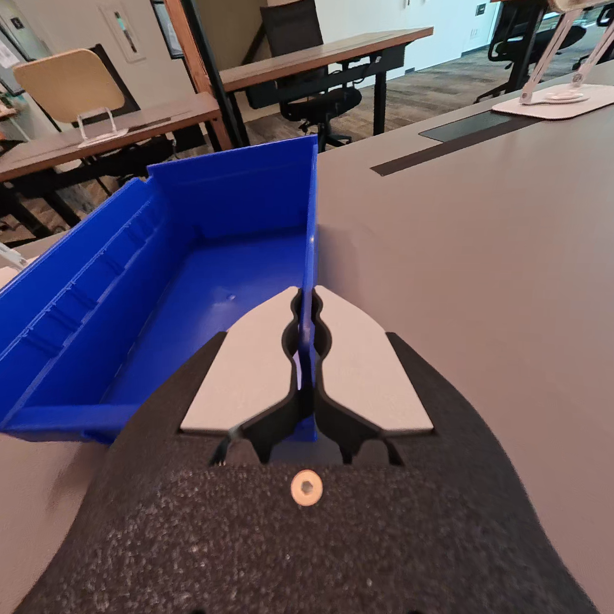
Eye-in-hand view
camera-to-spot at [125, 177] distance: 2.0 m
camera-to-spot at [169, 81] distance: 4.7 m
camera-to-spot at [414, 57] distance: 4.1 m
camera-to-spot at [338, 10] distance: 3.4 m
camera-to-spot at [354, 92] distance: 1.9 m
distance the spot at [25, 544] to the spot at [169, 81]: 6.7 m
